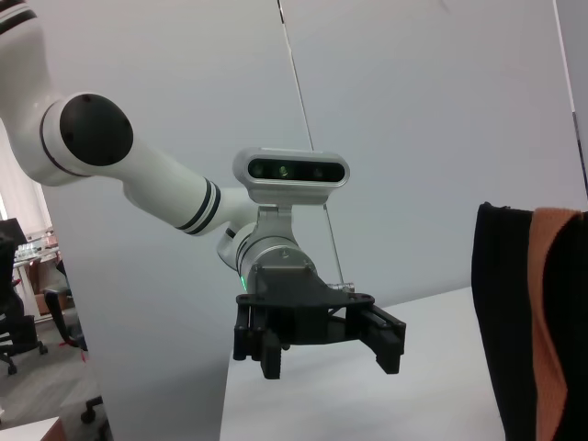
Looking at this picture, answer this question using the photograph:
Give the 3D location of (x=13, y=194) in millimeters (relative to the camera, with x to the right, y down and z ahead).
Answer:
(-2272, -219, 4450)

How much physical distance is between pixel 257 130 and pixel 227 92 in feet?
0.23

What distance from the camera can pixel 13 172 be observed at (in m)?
4.41

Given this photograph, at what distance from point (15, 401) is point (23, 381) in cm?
30.1

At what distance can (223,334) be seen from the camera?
33.28 inches

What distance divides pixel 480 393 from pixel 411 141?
16.75 inches

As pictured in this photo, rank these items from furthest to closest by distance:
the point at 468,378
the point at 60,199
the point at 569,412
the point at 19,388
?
the point at 19,388, the point at 60,199, the point at 468,378, the point at 569,412

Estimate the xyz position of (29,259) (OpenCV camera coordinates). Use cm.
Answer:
(-196.1, 27.3, 407.5)

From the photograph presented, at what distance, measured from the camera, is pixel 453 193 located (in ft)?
2.81

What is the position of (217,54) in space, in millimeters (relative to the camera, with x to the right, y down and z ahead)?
(-119, -240, 800)

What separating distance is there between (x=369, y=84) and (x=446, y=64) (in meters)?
0.12

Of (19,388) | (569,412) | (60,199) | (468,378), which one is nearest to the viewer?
(569,412)

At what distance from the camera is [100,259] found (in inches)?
32.33

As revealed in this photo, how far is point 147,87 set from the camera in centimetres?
80.0

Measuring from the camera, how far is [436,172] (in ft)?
2.79

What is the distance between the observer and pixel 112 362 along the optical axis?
0.84 meters

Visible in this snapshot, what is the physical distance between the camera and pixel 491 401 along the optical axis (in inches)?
19.72

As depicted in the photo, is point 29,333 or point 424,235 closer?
point 424,235

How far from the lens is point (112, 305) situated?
0.83 metres

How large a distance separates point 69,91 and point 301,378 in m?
0.51

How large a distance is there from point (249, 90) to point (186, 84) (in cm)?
8.9

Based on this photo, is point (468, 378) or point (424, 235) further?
point (424, 235)

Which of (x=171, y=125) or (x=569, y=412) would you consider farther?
(x=171, y=125)
